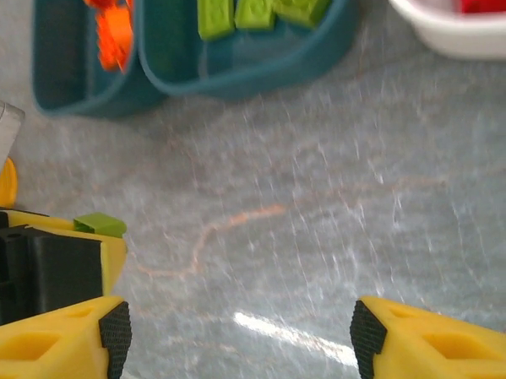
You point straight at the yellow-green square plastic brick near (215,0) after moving 2.1 cm left and 9.4 cm up.
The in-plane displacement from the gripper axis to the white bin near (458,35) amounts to 10.8 cm right and 6.9 cm up.
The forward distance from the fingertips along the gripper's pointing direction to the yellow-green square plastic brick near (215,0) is 26.2 cm.
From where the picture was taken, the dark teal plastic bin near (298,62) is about 19.9 cm away.
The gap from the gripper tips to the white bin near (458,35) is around 17.0 cm.
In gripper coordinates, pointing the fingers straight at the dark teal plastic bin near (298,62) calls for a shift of 3.6 cm right and 5.3 cm up.
